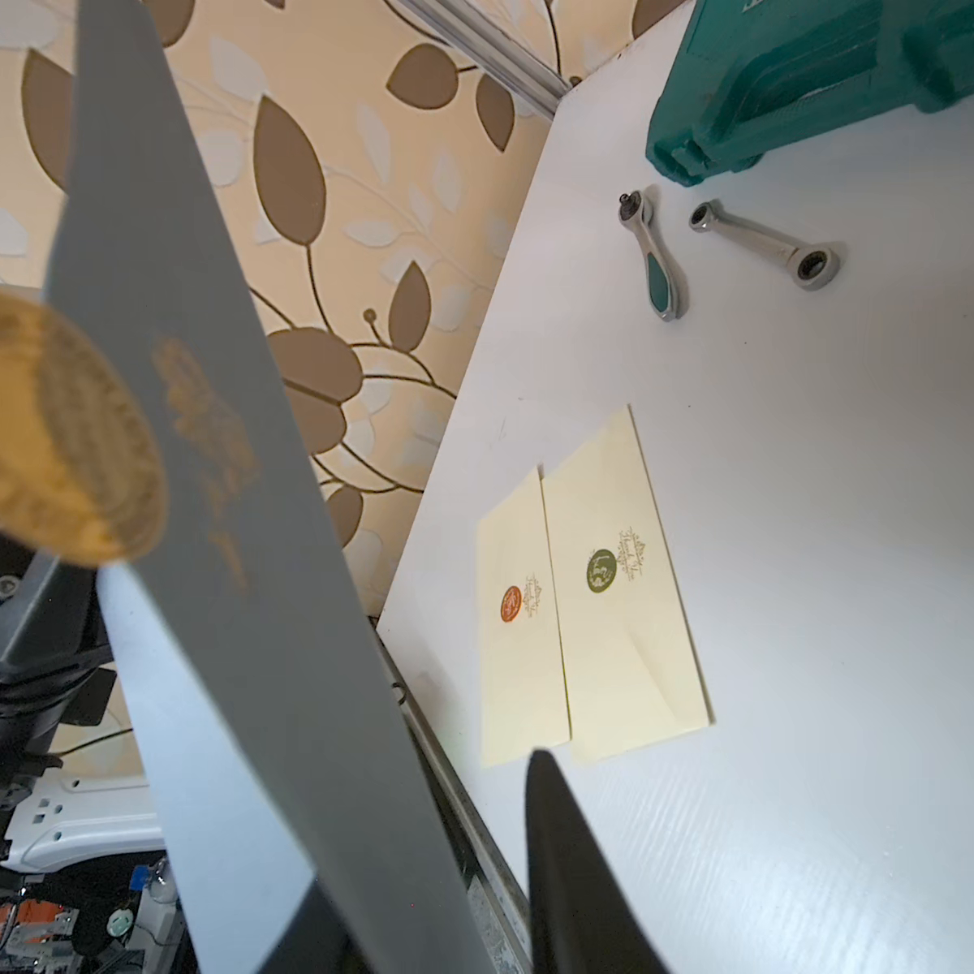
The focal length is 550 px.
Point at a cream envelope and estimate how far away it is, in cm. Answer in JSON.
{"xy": [633, 681], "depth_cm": 33.8}
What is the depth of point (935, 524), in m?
0.226
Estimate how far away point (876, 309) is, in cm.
27.2
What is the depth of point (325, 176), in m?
0.676
